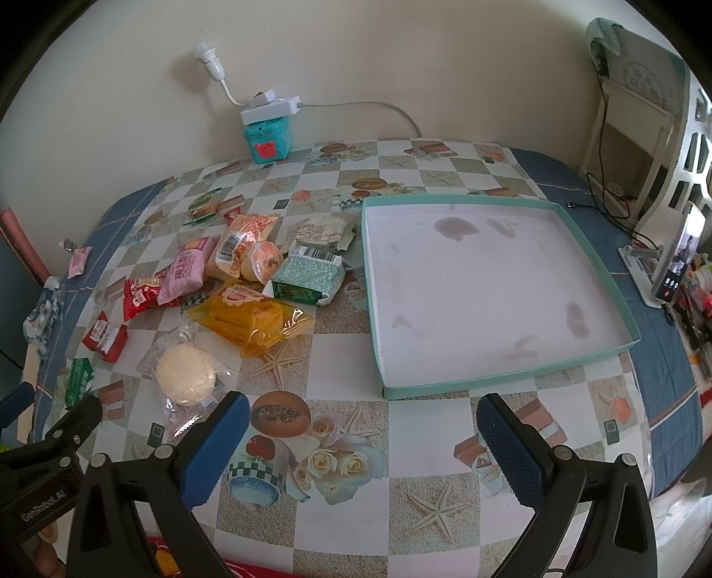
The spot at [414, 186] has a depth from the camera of 14.6 in.
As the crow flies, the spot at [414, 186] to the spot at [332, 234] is 6.7 in.
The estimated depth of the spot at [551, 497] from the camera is 1.8 in.
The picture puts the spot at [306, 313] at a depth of 9.5 in.
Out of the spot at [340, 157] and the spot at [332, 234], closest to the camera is the spot at [332, 234].
